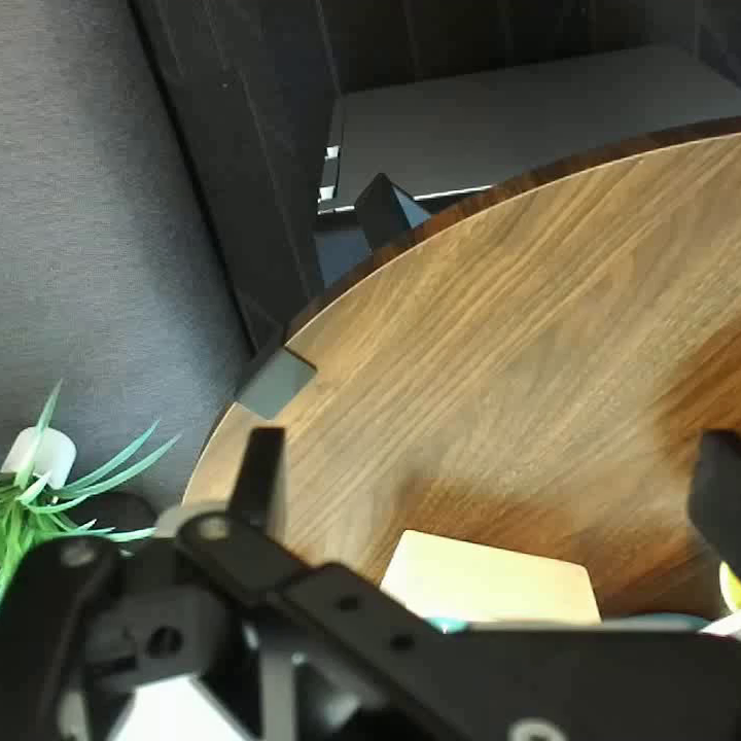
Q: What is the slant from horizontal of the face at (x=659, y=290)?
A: 0°
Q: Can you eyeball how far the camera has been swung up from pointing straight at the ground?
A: 34°
